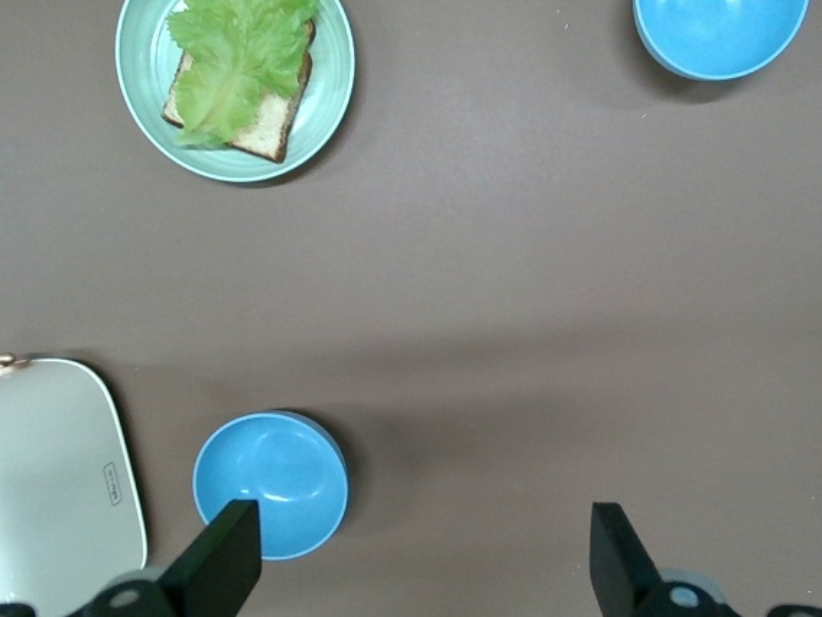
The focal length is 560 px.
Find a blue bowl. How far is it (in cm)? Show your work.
Position in the image: (278, 458)
Opposite edges: (208, 440), (339, 521)
Apparent size = sqrt((339 - 208)**2 + (521 - 440)**2) = 154 px
Actual size ~ 13.6 cm
Depth = focal length * actual size / apparent size = 560 * 13.6 / 154 = 49.5 cm
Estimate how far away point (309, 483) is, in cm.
52.8
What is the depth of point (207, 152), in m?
0.49
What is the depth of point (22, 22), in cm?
48.9
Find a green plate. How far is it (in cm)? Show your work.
Position in the image: (146, 49)
Opposite edges: (117, 65), (354, 65)
Apparent size = 354 - 117 = 237 px
Actual size ~ 20.2 cm
Depth = focal length * actual size / apparent size = 560 * 20.2 / 237 = 47.7 cm
